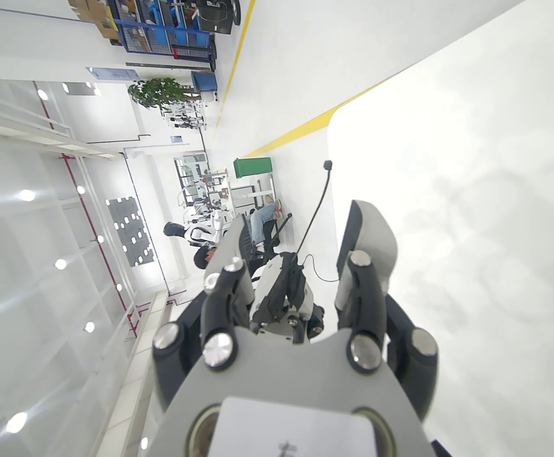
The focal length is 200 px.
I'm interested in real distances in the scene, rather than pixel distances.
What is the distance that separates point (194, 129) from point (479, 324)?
22.532ft

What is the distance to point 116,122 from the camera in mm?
5120

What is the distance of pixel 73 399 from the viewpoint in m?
3.198

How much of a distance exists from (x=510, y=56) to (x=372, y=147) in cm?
16.8

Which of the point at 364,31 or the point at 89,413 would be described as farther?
the point at 89,413

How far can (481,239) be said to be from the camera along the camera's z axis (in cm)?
21.8

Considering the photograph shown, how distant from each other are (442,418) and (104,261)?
6754 millimetres

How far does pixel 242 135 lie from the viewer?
3554 mm

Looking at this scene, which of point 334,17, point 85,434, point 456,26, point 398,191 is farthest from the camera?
point 85,434

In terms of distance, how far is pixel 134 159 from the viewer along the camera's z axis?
17.825 ft

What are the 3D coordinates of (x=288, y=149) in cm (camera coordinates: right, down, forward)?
(-5.5, -68.1, 206.7)

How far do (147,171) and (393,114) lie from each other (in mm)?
6906

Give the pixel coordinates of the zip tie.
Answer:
(317, 209)

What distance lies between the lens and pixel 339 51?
47.00 inches

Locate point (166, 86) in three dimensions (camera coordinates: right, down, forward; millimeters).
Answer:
(-2784, -2785, 4230)

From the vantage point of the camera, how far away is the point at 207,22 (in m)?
2.715

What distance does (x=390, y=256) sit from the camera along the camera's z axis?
9.2cm

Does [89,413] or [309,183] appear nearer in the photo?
[309,183]
